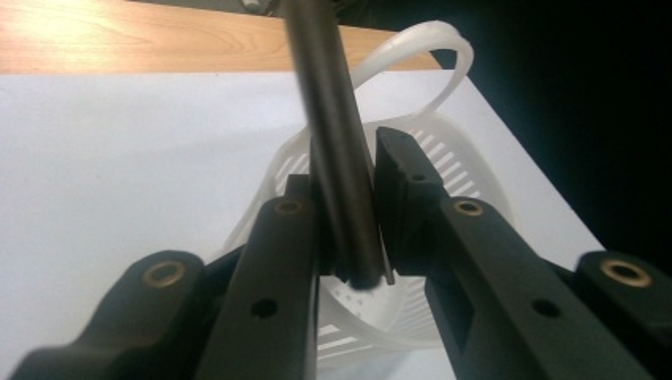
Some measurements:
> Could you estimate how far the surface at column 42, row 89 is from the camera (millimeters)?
Around 184 mm.
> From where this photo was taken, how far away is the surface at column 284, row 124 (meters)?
Around 0.265 m.
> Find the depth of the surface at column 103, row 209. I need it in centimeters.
Around 16.8 cm.
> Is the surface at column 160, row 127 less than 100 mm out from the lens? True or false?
False.
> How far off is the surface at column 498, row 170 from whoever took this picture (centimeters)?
Around 40.5 cm.
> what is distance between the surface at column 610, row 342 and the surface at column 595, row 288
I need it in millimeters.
Around 15 mm.
